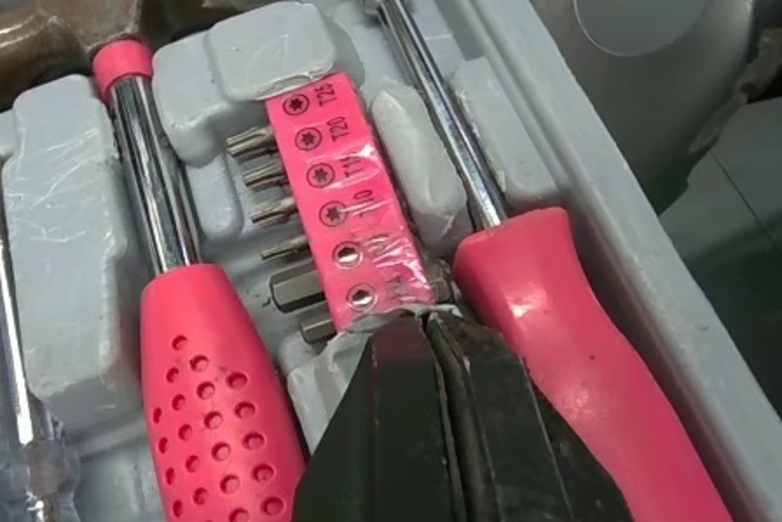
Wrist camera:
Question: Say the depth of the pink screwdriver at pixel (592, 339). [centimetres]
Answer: Maybe 9.2 cm.

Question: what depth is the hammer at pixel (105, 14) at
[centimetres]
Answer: 12.9 cm or so.

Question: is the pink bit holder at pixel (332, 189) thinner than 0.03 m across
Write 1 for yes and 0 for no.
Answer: 1

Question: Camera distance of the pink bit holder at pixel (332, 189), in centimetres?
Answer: Depth: 10.8 cm.

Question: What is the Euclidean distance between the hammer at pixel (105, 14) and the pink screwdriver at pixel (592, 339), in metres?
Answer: Approximately 0.105 m.

